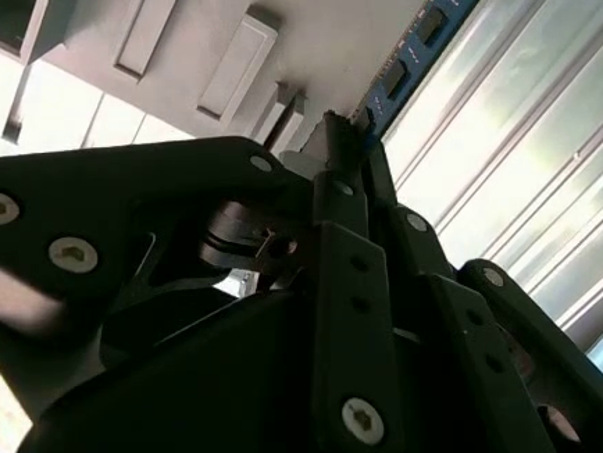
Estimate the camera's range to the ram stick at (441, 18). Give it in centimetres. About 13.9 centimetres
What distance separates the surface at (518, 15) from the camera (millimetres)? About 256 millimetres
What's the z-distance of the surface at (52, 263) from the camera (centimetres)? About 7.3 centimetres
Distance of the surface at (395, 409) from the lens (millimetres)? About 73 millimetres
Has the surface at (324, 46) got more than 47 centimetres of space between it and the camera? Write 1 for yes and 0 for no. 0
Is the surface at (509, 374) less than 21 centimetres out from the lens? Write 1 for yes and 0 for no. 1
